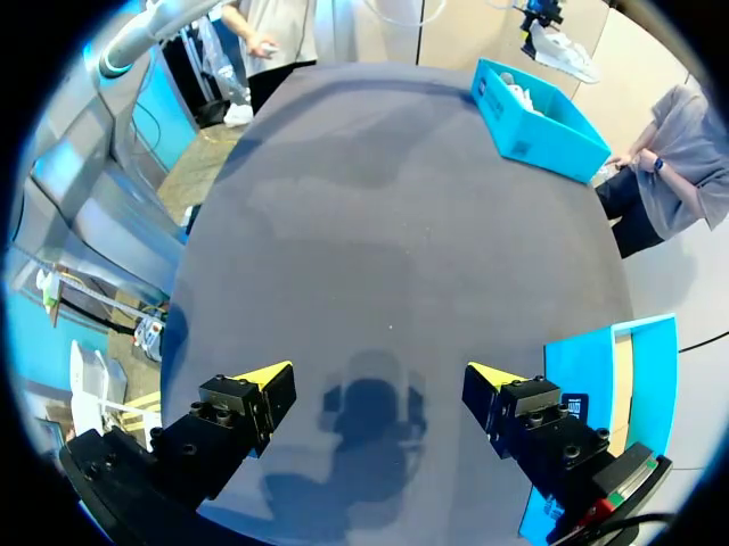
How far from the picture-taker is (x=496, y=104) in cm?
41.6

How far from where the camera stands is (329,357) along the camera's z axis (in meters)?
0.30

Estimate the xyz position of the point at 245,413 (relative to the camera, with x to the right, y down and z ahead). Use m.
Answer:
(-0.045, 0.045, 0.062)

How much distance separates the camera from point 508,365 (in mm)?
293

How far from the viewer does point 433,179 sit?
1.331 feet

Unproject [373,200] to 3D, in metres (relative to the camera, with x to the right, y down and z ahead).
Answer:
(-0.013, -0.132, 0.385)

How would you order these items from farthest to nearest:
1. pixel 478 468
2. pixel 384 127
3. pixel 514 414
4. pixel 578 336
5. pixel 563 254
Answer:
pixel 384 127 → pixel 563 254 → pixel 578 336 → pixel 478 468 → pixel 514 414

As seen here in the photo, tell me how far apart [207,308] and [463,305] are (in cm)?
39.7

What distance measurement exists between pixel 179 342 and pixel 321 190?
0.37 meters

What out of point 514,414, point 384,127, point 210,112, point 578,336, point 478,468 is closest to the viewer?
point 514,414

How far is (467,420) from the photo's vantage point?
26.8 centimetres

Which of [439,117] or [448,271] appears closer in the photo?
[448,271]

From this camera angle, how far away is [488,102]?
1.493 ft

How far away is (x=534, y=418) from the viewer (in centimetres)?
5.8

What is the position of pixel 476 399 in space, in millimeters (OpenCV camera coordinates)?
(43, 54, 91)

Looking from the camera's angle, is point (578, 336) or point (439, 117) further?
point (439, 117)

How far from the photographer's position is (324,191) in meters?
0.39

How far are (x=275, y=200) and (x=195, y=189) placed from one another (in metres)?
1.75

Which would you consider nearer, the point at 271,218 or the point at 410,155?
the point at 271,218

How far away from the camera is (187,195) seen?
138.0 centimetres

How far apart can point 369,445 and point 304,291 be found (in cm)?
23.0

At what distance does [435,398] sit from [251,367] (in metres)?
0.26

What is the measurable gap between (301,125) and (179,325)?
509mm
